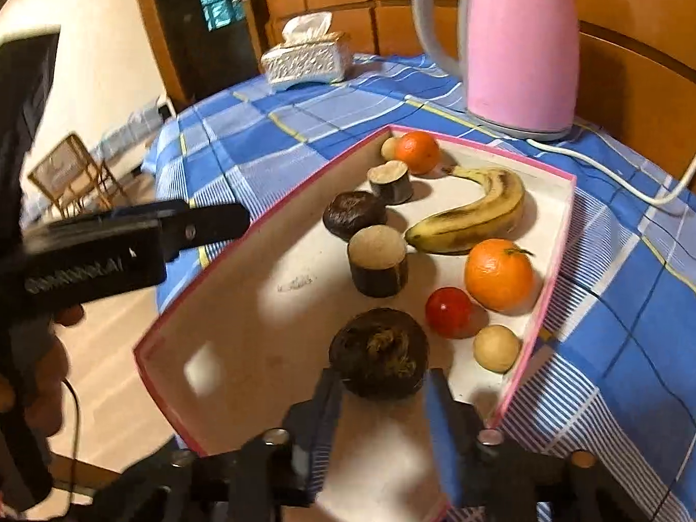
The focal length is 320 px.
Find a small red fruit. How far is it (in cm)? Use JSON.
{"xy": [447, 305], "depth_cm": 15.6}
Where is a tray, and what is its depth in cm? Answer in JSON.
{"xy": [239, 350], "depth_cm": 17.5}
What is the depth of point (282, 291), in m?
0.200
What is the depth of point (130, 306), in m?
0.935
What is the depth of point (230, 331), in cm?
18.4
